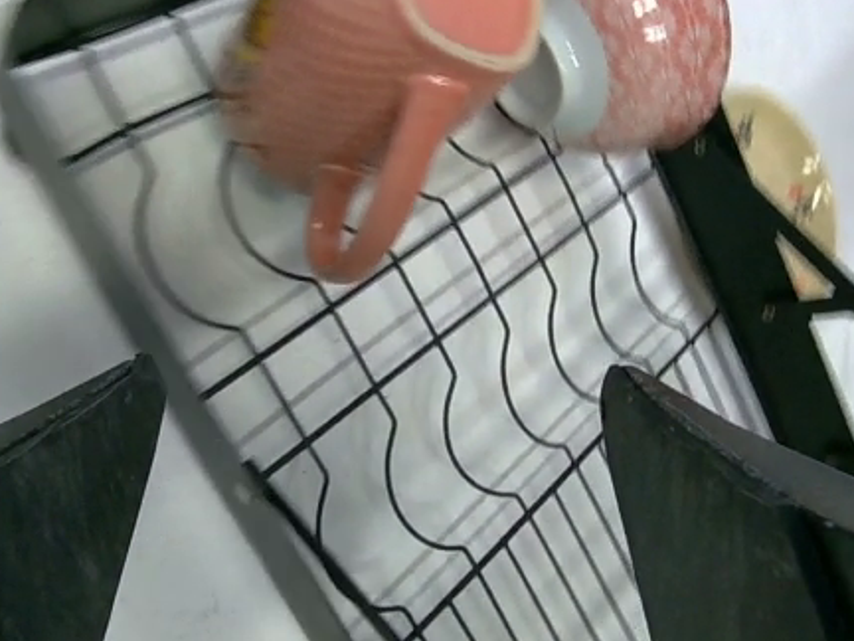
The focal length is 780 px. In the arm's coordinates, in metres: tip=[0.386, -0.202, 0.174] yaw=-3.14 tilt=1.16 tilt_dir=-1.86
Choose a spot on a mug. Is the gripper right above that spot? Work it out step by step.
Mug: pixel (402, 18)
Going straight down, the gripper lands at: (198, 397)
Gap right in the image ≈ 0.022 m
Gap up in the image ≈ 0.097 m
Image right, in the arm's axes = (cos(yaw), sin(yaw)) = (cos(-3.14), sin(-3.14)) = (-1.000, -0.002)
Image up, in the arm's axes = (-sin(yaw), cos(yaw)) = (0.002, -1.000)
Move = gap right × image right + gap up × image up = 0.022 × (-1.000, -0.002) + 0.097 × (0.002, -1.000) = (-0.022, -0.097) m
New position = tip + move = (0.386, -0.202) + (-0.022, -0.097) = (0.364, -0.299) m
Length of the move = √((-0.022)² + (-0.097)²) = 0.099 m
Lined up (within 0.02 m)? 0.099 ≥ 0.02, so no
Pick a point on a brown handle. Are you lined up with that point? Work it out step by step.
Brown handle: pixel (433, 107)
Going straight down, the gripper lands at: (198, 397)
Gap right in the image ≈ 0.039 m
Gap up in the image ≈ 0.080 m
Image right, in the arm's axes = (cos(yaw), sin(yaw)) = (cos(-3.14), sin(-3.14)) = (-1.000, -0.002)
Image up, in the arm's axes = (-sin(yaw), cos(yaw)) = (0.002, -1.000)
Move = gap right × image right + gap up × image up = 0.039 × (-1.000, -0.002) + 0.080 × (0.002, -1.000) = (-0.039, -0.080) m
New position = tip + move = (0.386, -0.202) + (-0.039, -0.080) = (0.347, -0.282) m
Length of the move = √((-0.039)² + (-0.080)²) = 0.089 m
Lined up (within 0.02 m)? 0.089 ≥ 0.02, so no
